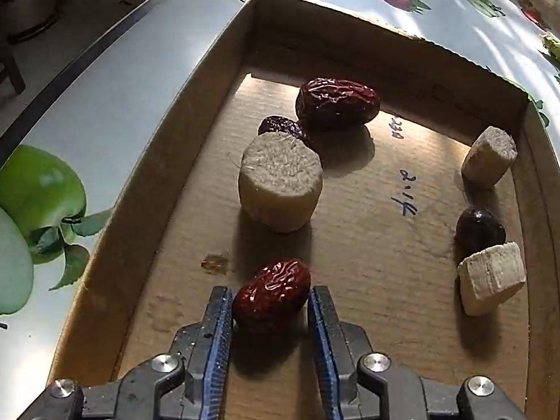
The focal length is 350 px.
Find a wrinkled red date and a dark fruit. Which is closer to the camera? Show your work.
Wrinkled red date: at (267, 304), depth ~ 11.1 cm
Dark fruit: at (480, 230), depth ~ 14.1 cm
Compare the depths: 11.1 < 14.1
Closer: wrinkled red date
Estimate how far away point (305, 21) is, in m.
0.19
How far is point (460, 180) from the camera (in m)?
0.18
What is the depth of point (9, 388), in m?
0.09
